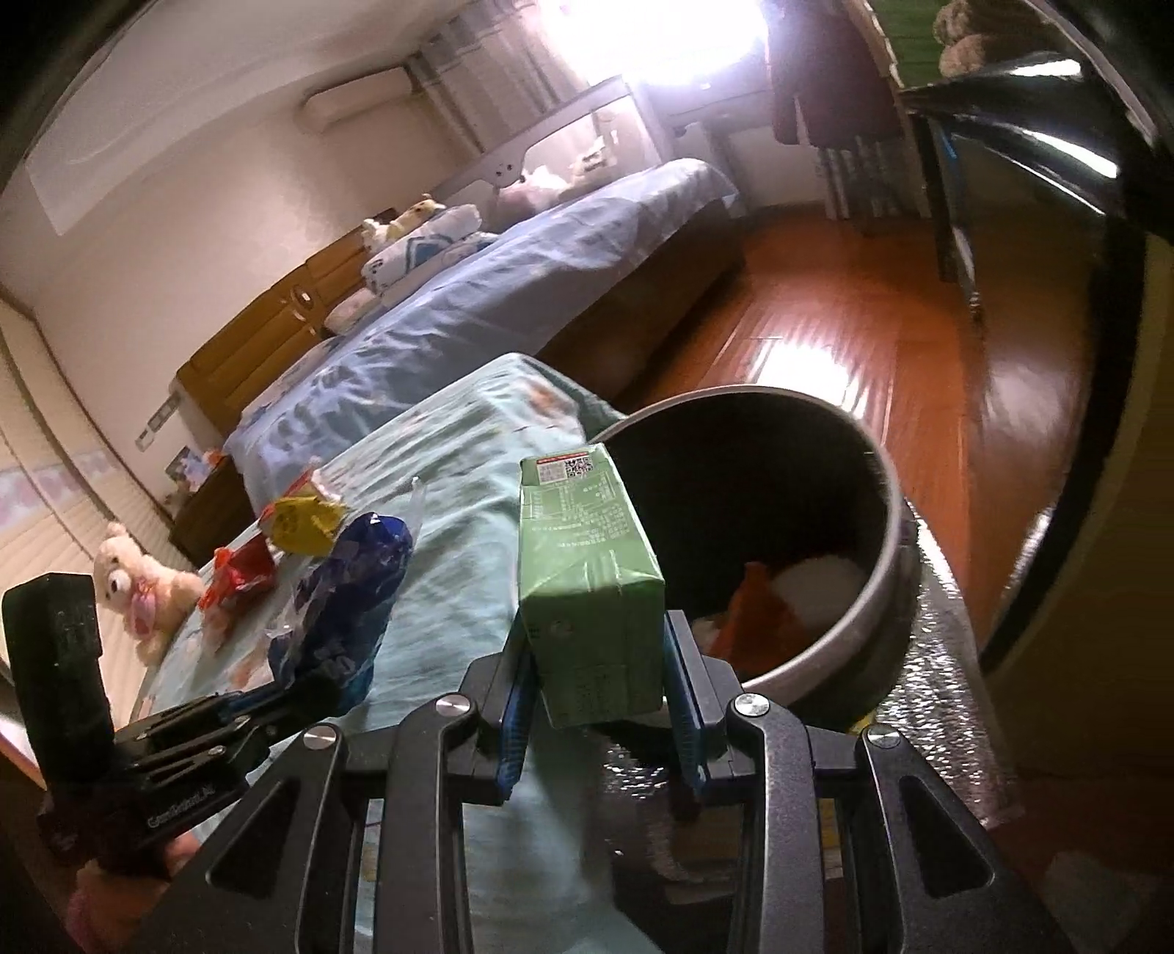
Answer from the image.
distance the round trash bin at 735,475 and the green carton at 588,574 220 mm
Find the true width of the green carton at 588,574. 30 mm
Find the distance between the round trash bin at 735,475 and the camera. 292 mm
